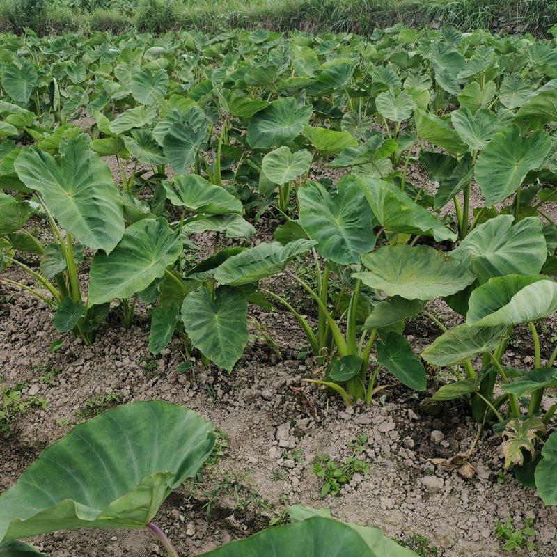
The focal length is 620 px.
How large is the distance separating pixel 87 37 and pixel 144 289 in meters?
8.63

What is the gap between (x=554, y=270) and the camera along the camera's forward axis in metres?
1.88

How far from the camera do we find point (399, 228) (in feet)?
5.68

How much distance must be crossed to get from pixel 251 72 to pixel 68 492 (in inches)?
97.8

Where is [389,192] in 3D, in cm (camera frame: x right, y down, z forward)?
(29, -23, 163)

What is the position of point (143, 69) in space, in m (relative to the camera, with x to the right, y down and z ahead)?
(-0.96, -1.48, 4.37)

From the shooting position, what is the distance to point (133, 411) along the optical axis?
3.95ft

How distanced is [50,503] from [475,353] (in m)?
0.99

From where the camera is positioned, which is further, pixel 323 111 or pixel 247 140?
pixel 323 111

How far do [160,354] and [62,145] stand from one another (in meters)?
0.84

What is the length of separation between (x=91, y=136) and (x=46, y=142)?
1.32 m

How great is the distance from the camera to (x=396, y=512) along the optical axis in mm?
1676

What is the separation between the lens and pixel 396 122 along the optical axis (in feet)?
11.6

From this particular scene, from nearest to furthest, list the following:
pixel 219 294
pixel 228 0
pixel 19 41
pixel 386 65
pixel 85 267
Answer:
pixel 219 294 → pixel 85 267 → pixel 386 65 → pixel 19 41 → pixel 228 0

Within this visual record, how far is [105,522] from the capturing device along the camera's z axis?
0.98m

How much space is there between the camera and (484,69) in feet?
11.6

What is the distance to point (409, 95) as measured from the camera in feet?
9.27

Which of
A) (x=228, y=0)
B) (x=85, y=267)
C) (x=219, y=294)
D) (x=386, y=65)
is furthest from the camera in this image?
(x=228, y=0)

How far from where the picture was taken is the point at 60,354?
2.43 metres

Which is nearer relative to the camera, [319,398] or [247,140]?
[319,398]

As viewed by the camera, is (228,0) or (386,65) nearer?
(386,65)

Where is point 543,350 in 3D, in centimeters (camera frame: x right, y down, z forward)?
(98, 27, 227)

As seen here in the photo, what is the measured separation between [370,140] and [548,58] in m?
2.00
